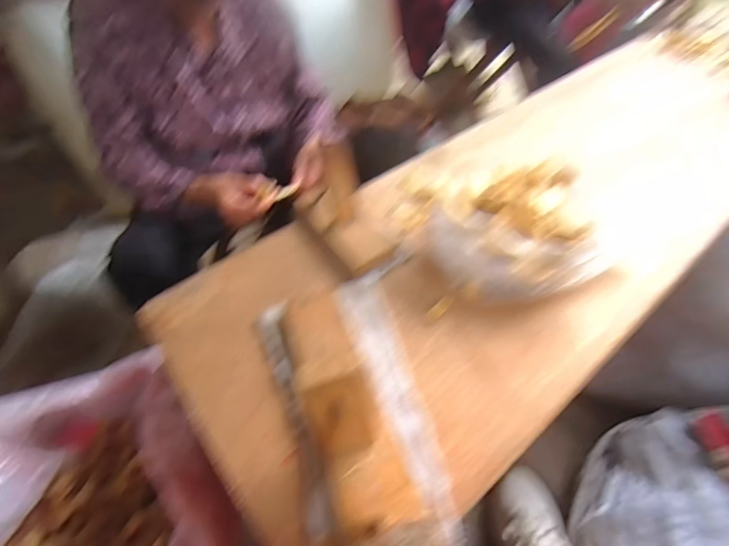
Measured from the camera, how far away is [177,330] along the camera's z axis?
448 millimetres

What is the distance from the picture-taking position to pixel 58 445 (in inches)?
19.86

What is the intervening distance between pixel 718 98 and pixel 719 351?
0.500m

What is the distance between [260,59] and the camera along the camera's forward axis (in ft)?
2.483

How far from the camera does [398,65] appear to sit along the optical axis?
1.604 m

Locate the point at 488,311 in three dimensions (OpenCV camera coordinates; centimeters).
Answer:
(13.2, 4.1, 43.0)

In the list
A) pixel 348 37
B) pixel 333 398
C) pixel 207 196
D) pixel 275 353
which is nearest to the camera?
pixel 333 398

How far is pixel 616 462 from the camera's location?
2.208 ft

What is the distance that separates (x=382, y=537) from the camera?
10.50 inches

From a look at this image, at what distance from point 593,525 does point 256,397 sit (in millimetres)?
563

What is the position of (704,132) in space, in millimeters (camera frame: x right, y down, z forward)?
(691, -285, 822)

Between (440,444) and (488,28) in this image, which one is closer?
(440,444)

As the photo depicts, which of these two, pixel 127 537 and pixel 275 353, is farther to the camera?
pixel 127 537

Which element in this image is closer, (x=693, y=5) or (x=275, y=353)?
(x=275, y=353)

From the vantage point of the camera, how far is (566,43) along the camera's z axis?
3.608 feet

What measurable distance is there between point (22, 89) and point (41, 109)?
3.03 inches

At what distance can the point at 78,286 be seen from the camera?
3.209 ft

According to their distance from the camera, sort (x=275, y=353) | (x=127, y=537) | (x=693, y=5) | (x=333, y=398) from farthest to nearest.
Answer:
(x=693, y=5)
(x=127, y=537)
(x=275, y=353)
(x=333, y=398)

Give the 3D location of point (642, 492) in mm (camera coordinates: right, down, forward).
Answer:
(414, 328, 603)

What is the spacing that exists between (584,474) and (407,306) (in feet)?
1.764

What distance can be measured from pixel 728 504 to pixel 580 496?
199 millimetres

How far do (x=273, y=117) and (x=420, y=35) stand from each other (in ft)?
3.221

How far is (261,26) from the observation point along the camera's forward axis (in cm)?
73.7
